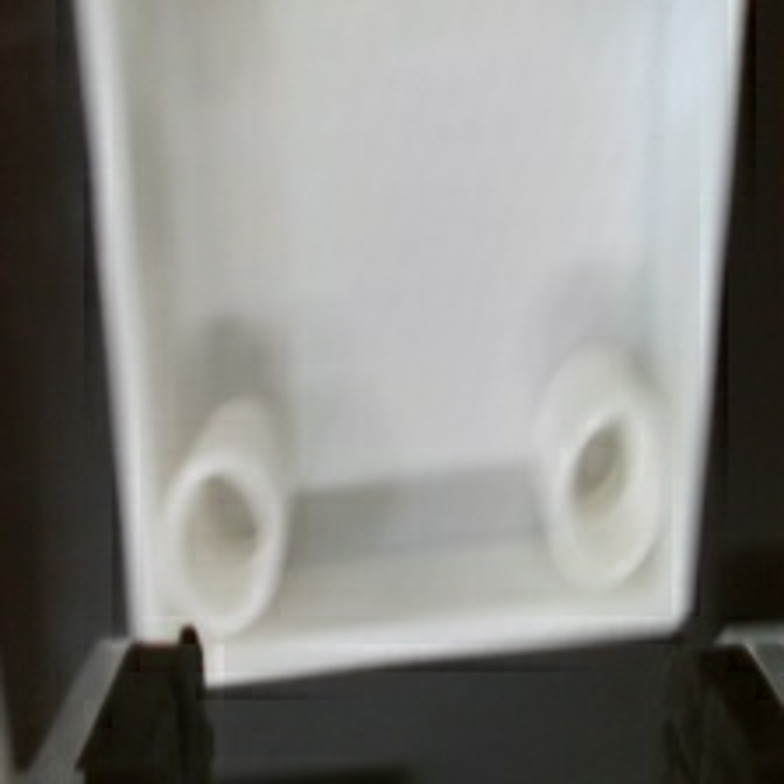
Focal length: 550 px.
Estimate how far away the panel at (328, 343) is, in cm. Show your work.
Real span ≈ 19.8 cm
Opposite edges: (110, 343), (712, 343)
Span in pixels = 712 - 110 = 602 px
Depth = focal length * real span / span in pixels = 550 * 19.8 / 602 = 18.1 cm
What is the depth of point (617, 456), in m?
0.20
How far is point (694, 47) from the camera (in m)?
0.18
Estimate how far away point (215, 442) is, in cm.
18.0
